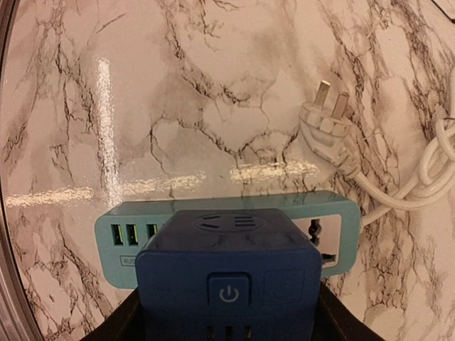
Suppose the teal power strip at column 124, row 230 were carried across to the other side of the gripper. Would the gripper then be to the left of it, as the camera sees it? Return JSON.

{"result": "yes"}

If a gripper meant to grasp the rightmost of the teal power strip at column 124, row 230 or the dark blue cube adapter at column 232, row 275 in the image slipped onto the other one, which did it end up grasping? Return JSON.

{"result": "the teal power strip"}

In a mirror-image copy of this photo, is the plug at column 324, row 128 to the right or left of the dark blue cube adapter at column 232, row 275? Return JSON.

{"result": "left"}

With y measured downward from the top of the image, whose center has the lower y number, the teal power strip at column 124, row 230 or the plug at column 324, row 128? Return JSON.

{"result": "the plug"}

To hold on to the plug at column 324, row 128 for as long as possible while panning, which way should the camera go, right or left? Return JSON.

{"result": "right"}

